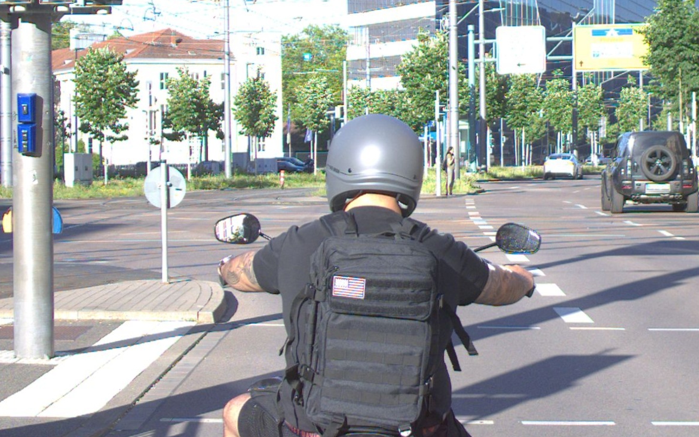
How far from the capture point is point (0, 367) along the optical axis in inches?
536

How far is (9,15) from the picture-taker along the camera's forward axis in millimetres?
13961

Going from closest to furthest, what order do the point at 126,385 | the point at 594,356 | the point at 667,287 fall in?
the point at 126,385
the point at 594,356
the point at 667,287

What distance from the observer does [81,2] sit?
1387cm

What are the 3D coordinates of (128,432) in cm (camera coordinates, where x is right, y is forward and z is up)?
(-117, 1091, -112)

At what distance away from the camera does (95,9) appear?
46.5 feet

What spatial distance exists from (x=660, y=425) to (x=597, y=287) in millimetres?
10417

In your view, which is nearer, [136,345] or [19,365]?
[19,365]

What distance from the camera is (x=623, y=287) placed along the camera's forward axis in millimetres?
21587

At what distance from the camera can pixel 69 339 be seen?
14.2 m

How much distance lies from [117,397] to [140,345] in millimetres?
3133

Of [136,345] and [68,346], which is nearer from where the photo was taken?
[68,346]

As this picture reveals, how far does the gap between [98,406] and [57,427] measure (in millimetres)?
917

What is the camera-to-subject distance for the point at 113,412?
37.9ft

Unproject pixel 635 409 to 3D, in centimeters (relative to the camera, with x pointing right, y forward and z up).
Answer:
(168, 1201, -112)

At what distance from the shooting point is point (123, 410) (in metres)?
11.7

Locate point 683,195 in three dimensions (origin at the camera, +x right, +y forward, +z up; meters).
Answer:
(7.59, 46.29, 0.51)

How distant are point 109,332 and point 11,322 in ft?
4.23

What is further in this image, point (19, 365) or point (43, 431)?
point (19, 365)

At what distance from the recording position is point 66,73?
14.2m

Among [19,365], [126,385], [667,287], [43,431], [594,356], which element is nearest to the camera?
[43,431]

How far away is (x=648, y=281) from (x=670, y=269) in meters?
2.33

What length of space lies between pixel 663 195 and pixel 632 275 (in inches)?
908
